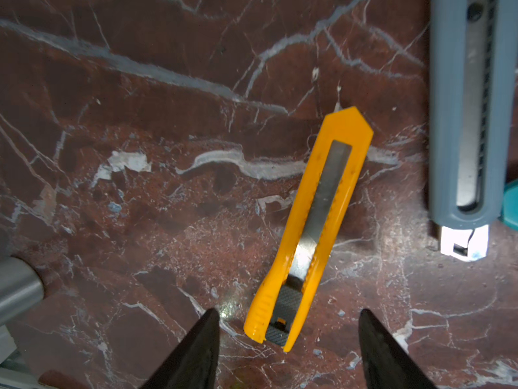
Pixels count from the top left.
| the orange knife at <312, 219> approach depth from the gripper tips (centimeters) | 3.7 |
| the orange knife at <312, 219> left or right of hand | right |
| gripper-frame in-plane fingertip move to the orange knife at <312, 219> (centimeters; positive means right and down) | 1.1, -2.5 |
